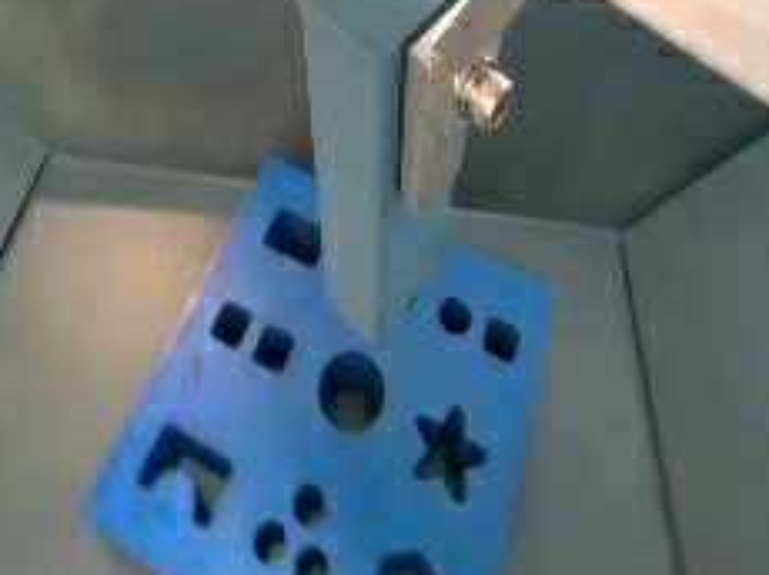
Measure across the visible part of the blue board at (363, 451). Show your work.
Real span ≈ 22.6 cm
Endpoints: (164, 352), (505, 522)
Span in the image = √((505 - 164)² + (522 - 352)²) = 381 px
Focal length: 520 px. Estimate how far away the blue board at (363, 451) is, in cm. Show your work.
Depth = focal length × real span / span in the image = 520 × 22.6 / 381 = 30.8 cm
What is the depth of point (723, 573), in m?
0.318
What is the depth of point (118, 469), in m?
0.307
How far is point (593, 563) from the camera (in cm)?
34.0
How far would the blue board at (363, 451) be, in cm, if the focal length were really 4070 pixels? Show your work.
Depth = focal length × real span / span in the image = 4070 × 22.6 / 381 = 241.4 cm
